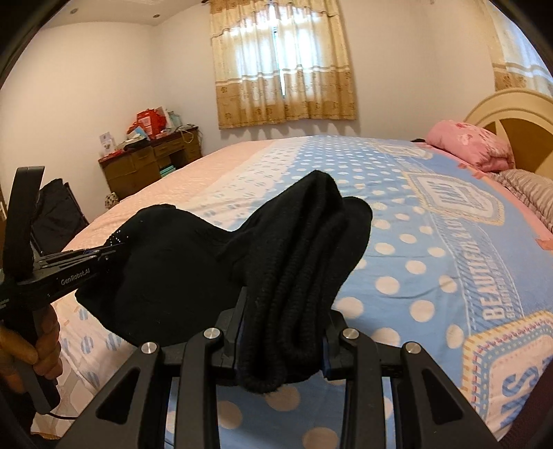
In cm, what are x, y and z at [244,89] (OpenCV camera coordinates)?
(-37.2, -159.4, 188.7)

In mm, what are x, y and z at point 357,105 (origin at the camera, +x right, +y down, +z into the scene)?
(819, -1346, 1775)

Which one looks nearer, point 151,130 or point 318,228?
point 318,228

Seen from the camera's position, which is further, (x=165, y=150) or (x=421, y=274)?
(x=165, y=150)

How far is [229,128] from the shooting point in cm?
221.8

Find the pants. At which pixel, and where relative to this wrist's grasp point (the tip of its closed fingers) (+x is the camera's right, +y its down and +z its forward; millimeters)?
(304, 249), offset (11, -31, -35)

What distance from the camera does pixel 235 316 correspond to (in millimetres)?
85

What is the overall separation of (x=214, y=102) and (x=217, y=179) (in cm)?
203.1

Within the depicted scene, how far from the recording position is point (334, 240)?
10.0 centimetres

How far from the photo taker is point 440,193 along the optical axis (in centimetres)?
42.8

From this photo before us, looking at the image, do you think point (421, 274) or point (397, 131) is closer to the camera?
point (421, 274)

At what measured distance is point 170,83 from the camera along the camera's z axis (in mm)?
1953

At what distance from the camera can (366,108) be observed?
69.53 inches

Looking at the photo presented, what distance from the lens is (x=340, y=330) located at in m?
0.077

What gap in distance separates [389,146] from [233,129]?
184.5 centimetres

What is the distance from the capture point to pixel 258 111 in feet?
6.577

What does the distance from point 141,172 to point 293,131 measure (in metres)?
1.611

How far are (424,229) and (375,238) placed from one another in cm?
10.8
